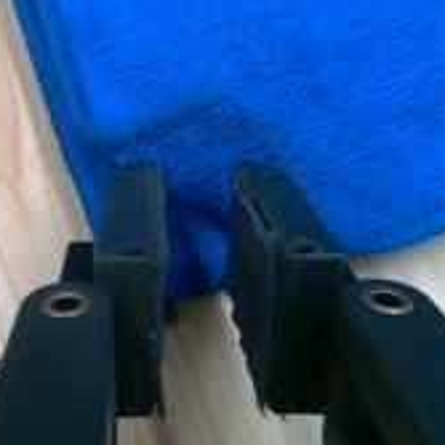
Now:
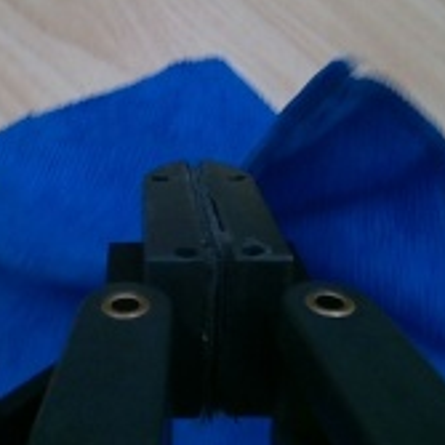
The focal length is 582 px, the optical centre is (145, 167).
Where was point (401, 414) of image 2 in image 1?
on the gripper
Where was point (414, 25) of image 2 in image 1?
out of view
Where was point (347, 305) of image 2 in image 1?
on the gripper
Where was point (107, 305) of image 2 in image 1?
on the gripper
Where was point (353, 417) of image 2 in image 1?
on the gripper
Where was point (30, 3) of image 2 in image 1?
out of view
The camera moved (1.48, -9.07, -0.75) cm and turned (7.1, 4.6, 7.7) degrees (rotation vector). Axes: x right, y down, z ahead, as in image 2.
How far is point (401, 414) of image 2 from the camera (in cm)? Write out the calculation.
Same point in image 1: it moves with the camera, so can't triangulate
Depth by eye ~ 5.2 cm
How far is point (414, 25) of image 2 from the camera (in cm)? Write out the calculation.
Same point in image 1: out of view, so can't triangulate
Depth by eye ~ 26.4 cm
